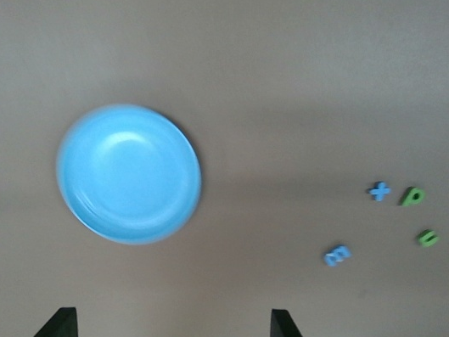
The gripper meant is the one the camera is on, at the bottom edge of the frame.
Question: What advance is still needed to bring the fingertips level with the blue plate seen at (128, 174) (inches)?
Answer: Looks like 13.0 in.

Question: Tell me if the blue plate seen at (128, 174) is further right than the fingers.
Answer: no

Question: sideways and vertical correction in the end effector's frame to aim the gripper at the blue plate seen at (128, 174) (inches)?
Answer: Move the gripper 3.5 in to the left and 3.0 in up.

